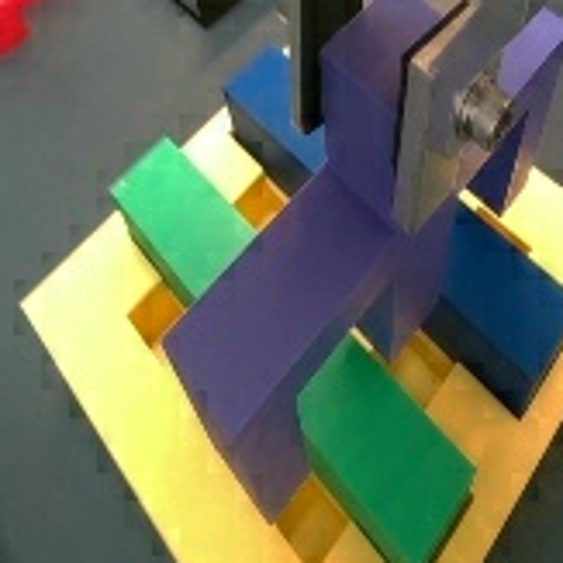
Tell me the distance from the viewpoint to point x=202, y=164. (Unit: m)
0.319m.
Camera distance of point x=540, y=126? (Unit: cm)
19.8cm.
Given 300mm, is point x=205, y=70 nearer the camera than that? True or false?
False.
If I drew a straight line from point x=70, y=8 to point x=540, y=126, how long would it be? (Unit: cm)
43.5cm.
